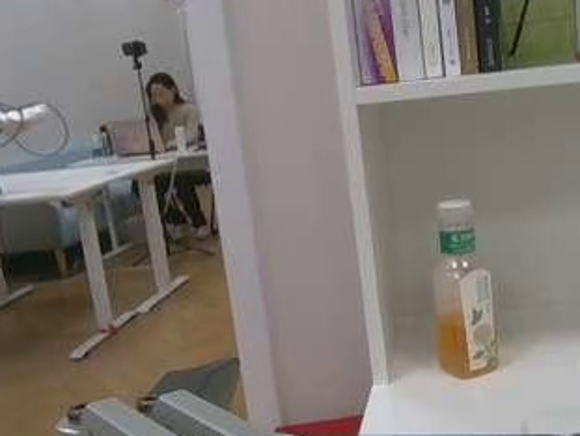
is the surface at <420, 64> nearer to camera compared to the surface at <489, 176> Yes.
With the surface at <239, 297> as zero, what's the depth of the surface at <228, 334>? Tell me briefly. 2226 mm farther.
Not the pixel distance, the real one: how far is the surface at <239, 297> from the surface at <489, 176>? Tell me briefly. Best guess: 411 mm.
What's the z-distance of the surface at <314, 77> from the camera? Tell me briefly. The surface at <314, 77> sits about 1049 mm away.
For this image, determine the depth of the surface at <243, 101>. Tell me briefly. I'd say 1085 mm.
